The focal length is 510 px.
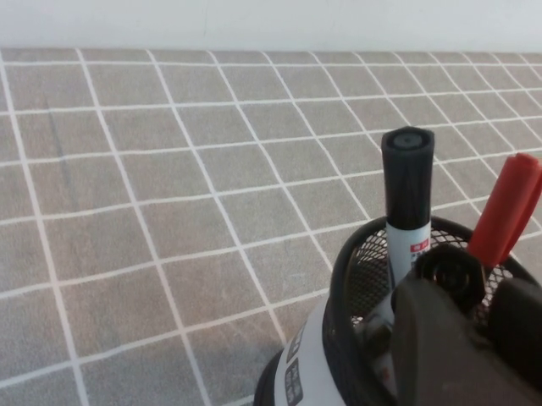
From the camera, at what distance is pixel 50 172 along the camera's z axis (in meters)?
0.288

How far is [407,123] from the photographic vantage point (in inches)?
17.06

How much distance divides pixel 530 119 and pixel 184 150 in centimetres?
35.8

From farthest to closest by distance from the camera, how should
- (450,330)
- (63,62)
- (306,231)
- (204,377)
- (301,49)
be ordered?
1. (301,49)
2. (63,62)
3. (306,231)
4. (204,377)
5. (450,330)

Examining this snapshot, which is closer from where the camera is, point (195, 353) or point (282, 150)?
point (195, 353)

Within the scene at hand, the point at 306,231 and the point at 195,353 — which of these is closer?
the point at 195,353

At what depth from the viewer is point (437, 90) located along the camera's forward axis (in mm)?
487

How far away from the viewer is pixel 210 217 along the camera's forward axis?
301 mm

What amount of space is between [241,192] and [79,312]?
0.124 meters

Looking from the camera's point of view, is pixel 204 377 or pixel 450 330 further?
pixel 204 377

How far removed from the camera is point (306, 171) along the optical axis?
13.96 inches

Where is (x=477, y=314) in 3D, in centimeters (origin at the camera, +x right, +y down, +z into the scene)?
(4.8, 2.4, 11.7)

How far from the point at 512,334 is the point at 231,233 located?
210 millimetres

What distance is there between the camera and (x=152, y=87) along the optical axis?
1.191 feet

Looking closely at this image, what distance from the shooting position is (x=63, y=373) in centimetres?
22.0

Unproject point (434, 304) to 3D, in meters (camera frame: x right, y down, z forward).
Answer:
(0.032, 0.018, 0.099)

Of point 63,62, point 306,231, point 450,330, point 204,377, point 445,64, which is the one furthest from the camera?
point 445,64

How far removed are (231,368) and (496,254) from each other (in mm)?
129

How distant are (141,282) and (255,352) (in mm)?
67

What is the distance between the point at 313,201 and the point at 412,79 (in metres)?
0.218

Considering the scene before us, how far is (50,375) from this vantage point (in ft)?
0.715

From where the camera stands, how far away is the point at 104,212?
28.1 cm

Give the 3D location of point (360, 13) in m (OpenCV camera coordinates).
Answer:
(0.084, -0.175, 0.460)
